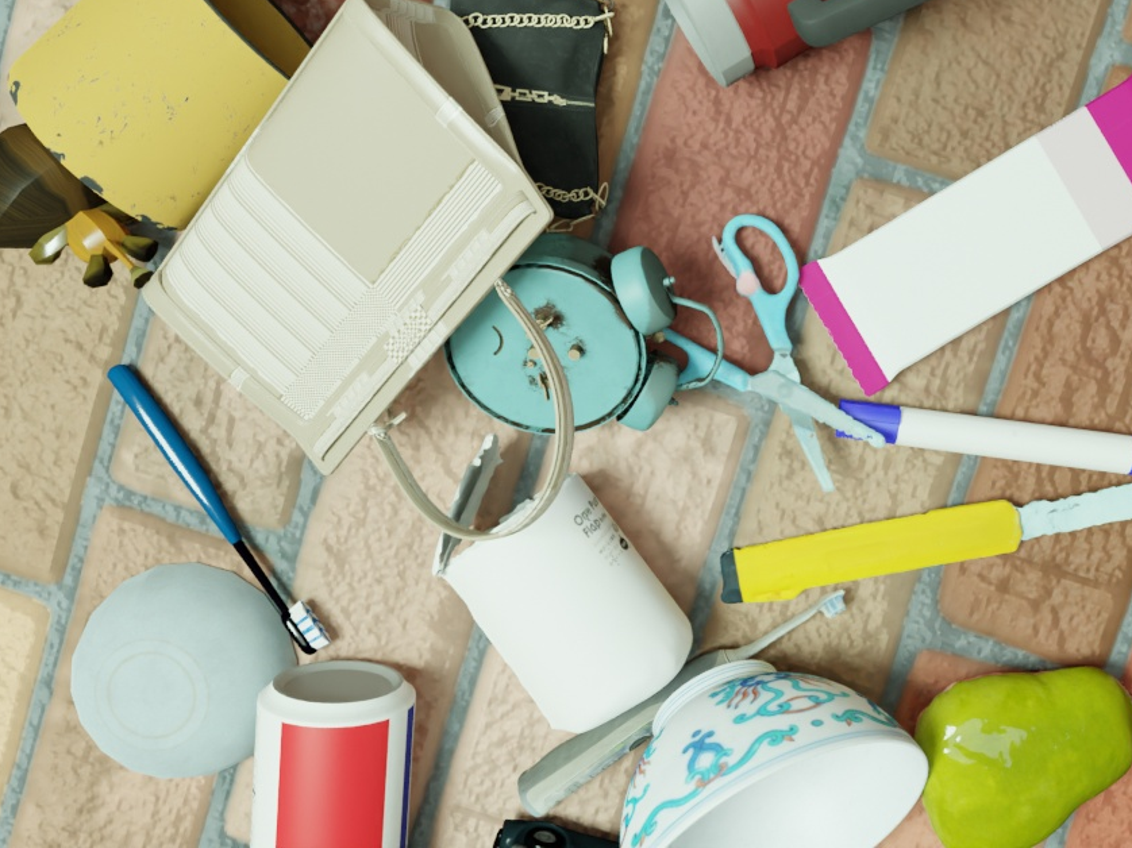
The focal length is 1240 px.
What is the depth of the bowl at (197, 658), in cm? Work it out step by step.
Opposite edges: (71, 663), (296, 663)
Real size parallel to the image plane ≈ 10.8 cm
Apparent size = 296 - 71 = 225 px
Distance from the camera = focal length · real size / apparent size = 1240 · 10.8 / 225 = 59.5 cm
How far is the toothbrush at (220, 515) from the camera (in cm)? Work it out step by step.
Opposite edges: (112, 366), (319, 648)
Real size parallel to the image plane ≈ 16.8 cm
Apparent size = √((319 - 112)² + (648 - 366)²) = 350 px
Distance from the camera = focal length · real size / apparent size = 1240 · 16.8 / 350 = 59.5 cm
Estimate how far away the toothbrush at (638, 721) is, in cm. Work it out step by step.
Opposite edges: (521, 808), (840, 590)
Real size parallel to the image plane ≈ 18.6 cm
Apparent size = √((840 - 521)² + (808 - 590)²) = 386 px
Distance from the camera = focal length · real size / apparent size = 1240 · 18.6 / 386 = 59.8 cm
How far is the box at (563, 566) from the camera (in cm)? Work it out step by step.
Opposite edges: (483, 440), (667, 684)
Real size parallel to the image plane ≈ 13.9 cm
Apparent size = √((667 - 483)² + (684 - 440)²) = 306 px
Distance from the camera = focal length · real size / apparent size = 1240 · 13.9 / 306 = 56.3 cm
